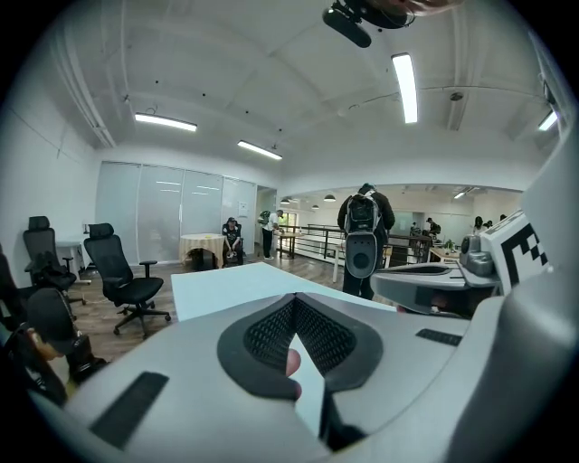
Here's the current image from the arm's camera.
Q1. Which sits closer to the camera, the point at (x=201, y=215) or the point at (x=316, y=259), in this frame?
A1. The point at (x=201, y=215)

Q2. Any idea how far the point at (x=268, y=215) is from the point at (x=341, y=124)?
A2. Approx. 301 cm

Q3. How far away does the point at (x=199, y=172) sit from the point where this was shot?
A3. Approx. 288 cm

